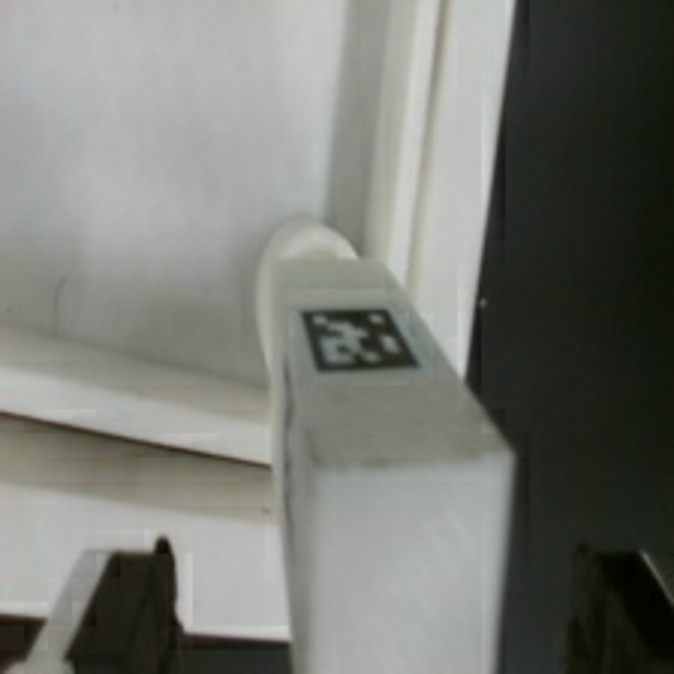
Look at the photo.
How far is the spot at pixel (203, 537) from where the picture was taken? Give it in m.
Approx. 0.142 m
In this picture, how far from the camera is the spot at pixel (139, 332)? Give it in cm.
Approx. 15.2 cm
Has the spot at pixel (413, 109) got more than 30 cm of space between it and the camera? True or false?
False
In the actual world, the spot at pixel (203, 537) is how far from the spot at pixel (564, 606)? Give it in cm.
Approx. 16.0 cm
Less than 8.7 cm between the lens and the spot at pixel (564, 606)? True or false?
False
